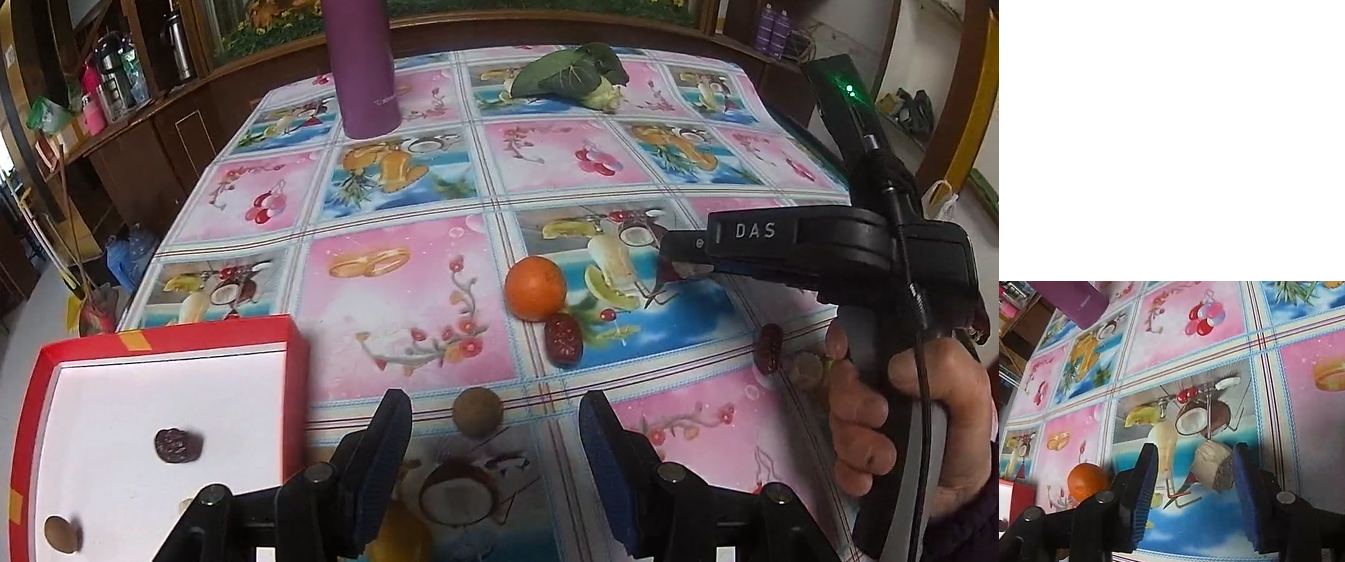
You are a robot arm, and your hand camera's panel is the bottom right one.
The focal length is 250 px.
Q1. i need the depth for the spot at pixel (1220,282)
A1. 216 millimeters.

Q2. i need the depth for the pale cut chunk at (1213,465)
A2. 125 millimeters.

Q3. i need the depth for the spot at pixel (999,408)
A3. 3270 millimeters.

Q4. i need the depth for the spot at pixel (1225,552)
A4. 124 millimeters.

